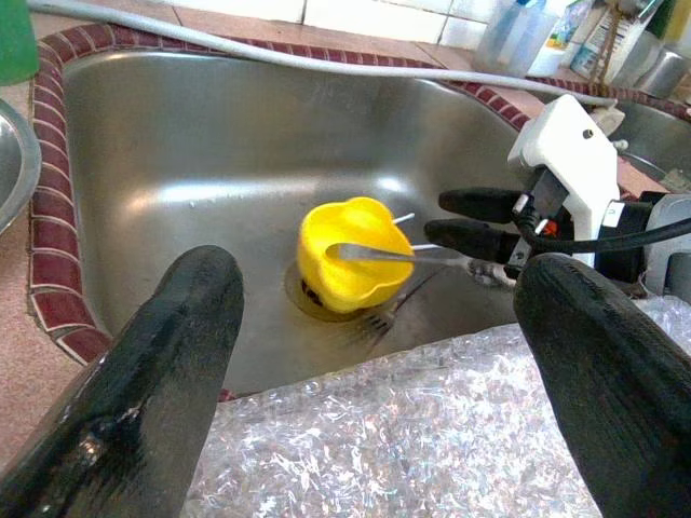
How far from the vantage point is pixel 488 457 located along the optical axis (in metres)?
0.130

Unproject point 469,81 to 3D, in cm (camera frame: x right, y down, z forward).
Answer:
(13.3, -20.0, 47.8)

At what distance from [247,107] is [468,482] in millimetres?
369

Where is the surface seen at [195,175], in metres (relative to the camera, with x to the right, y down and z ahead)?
(-0.149, -0.084, 0.422)

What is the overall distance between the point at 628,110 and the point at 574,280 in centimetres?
76.8

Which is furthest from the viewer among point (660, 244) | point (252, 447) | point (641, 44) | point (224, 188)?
point (641, 44)

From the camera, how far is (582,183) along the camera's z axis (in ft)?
0.716

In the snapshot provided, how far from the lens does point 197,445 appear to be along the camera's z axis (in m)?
0.078

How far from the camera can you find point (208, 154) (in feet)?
1.365

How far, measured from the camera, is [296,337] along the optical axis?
360 mm

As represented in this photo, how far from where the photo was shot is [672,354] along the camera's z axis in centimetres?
6.4

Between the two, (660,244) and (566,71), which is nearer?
(660,244)

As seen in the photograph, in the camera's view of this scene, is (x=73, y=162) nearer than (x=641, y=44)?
Yes

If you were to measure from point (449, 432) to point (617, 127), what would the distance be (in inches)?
29.88

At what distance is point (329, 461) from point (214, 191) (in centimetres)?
36.6

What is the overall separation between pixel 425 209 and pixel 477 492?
42.6cm

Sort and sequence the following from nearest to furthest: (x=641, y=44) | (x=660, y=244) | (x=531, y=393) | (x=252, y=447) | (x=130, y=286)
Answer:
(x=252, y=447) < (x=531, y=393) < (x=660, y=244) < (x=130, y=286) < (x=641, y=44)

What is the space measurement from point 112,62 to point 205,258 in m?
0.302

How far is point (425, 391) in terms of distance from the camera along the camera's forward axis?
0.139m

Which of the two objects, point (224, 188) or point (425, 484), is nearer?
point (425, 484)

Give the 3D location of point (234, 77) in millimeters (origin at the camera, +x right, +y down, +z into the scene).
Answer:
(-100, -161, 377)

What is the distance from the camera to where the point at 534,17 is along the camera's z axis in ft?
1.521

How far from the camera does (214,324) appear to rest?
0.083 m
